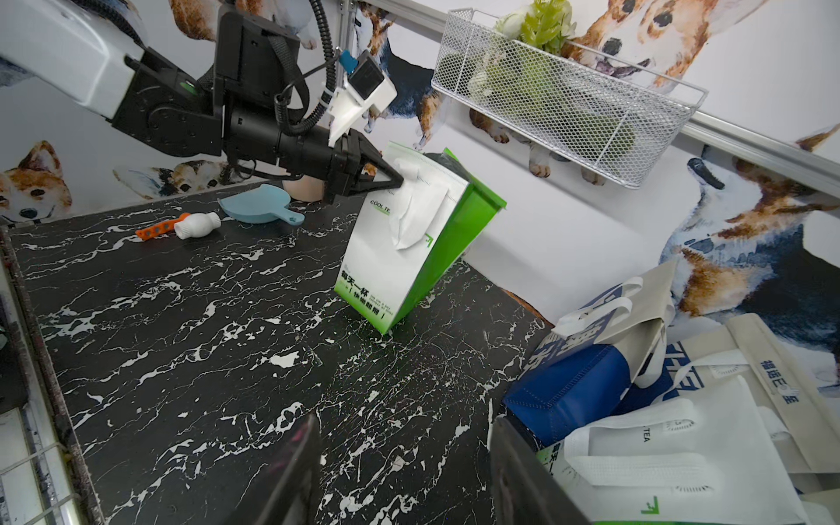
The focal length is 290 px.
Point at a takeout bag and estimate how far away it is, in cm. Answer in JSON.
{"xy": [602, 351], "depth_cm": 36.0}
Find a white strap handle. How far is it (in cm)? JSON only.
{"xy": [680, 469], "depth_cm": 24.2}
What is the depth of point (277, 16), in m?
0.662
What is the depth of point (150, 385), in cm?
37.9
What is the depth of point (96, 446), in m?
0.325
